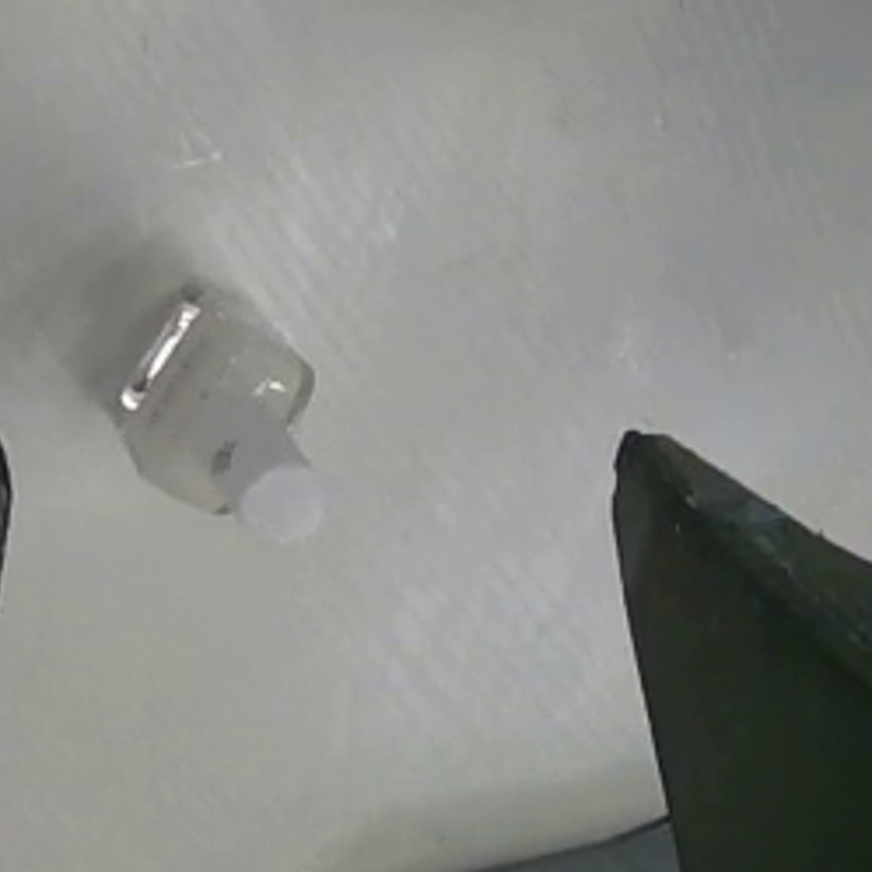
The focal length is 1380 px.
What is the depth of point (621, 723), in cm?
35.2
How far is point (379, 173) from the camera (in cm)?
28.5
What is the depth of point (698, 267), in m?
0.32
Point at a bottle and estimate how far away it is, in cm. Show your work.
Position in the image: (218, 393)
Endpoints: (194, 504), (283, 345)
Apparent size = sqrt((283 - 194)**2 + (504 - 345)**2) = 182 px
True size ~ 3.6 cm
Distance from the camera = focal length * true size / apparent size = 1380 * 3.6 / 182 = 27.3 cm
